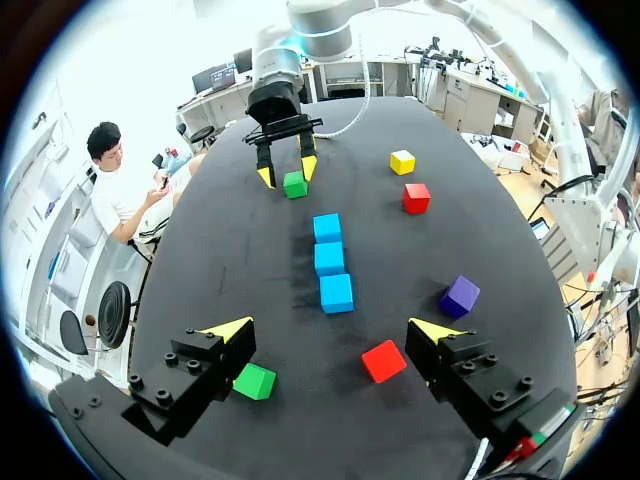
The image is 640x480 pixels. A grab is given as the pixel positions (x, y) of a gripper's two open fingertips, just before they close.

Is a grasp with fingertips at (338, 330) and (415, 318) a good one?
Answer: No

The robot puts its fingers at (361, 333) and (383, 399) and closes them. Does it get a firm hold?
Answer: Yes

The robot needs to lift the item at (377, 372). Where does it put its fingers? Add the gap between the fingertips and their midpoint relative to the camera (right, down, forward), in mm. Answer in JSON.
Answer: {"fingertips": [[356, 376], [404, 348]], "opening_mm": 53, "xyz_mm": [49, 112, 174]}

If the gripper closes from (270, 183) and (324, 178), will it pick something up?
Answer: No

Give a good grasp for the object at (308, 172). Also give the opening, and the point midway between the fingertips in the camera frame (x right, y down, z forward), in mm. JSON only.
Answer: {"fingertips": [[276, 185], [323, 179]], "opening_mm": 76, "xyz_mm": [-48, -99, 322]}

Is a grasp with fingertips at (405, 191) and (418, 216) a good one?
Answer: Yes

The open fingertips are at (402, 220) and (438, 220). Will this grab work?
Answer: No

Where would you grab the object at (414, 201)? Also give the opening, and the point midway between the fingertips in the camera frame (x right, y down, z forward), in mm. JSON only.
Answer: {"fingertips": [[397, 203], [430, 202]], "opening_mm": 52, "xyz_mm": [122, -60, 281]}

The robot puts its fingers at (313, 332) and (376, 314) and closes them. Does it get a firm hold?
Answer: No

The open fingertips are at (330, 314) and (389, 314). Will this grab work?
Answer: No

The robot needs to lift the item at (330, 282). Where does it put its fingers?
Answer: [[313, 299], [361, 295]]

